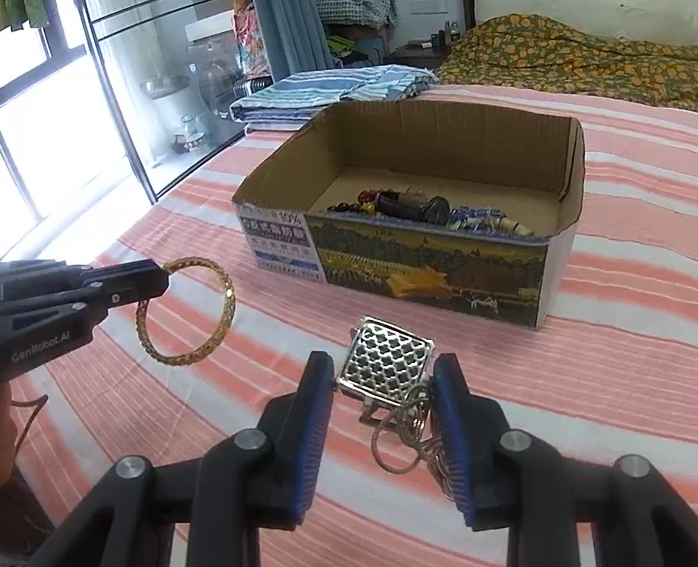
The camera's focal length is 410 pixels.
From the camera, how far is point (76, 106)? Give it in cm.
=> That's 245.3 cm.
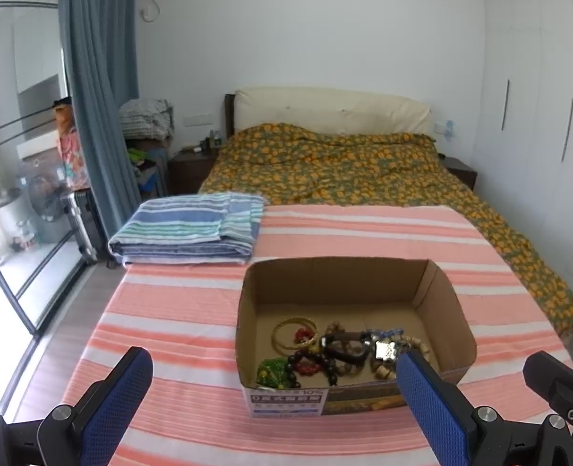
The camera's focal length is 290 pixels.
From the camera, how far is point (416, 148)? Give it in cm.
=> That's 212.7 cm.
